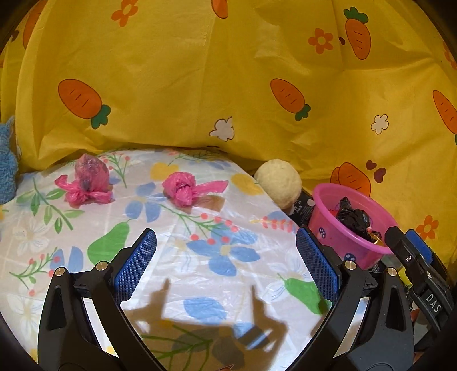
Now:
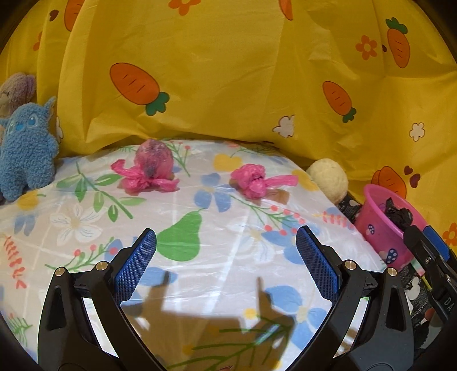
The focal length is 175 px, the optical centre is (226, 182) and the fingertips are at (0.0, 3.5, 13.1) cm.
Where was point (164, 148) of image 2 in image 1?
[95, 162]
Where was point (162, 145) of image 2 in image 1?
[93, 160]
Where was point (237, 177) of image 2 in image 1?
[165, 186]
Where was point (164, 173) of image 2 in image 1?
[99, 186]
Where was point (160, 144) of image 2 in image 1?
[93, 158]
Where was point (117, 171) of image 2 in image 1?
[61, 186]
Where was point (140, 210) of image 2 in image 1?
[79, 222]
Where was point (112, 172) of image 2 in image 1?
[60, 187]
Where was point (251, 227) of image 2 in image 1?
[176, 237]
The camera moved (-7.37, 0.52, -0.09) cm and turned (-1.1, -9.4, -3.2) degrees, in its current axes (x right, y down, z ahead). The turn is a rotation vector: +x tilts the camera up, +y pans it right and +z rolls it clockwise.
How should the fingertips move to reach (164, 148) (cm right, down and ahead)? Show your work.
Same point in image 1: (95, 162)
Lens distortion: too large to triangulate
Estimated depth ≈ 25.6 cm
Right of the camera ≈ -9.7 cm
Down from the camera ≈ -5.2 cm
From the fingertips = (right, down, depth) − fingertips = (-9.7, -5.2, 25.6) − (0.0, 3.5, 13.1) = (-9.7, -8.7, 12.5) cm
Between the fingers? no
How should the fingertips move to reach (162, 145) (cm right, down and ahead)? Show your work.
Same point in image 1: (93, 160)
Lens distortion: too large to triangulate
Estimated depth ≈ 25.4 cm
Right of the camera ≈ -9.9 cm
Down from the camera ≈ -5.6 cm
From the fingertips = (right, down, depth) − fingertips = (-9.9, -5.6, 25.4) − (0.0, 3.5, 13.1) = (-9.9, -9.1, 12.3) cm
Between the fingers? no
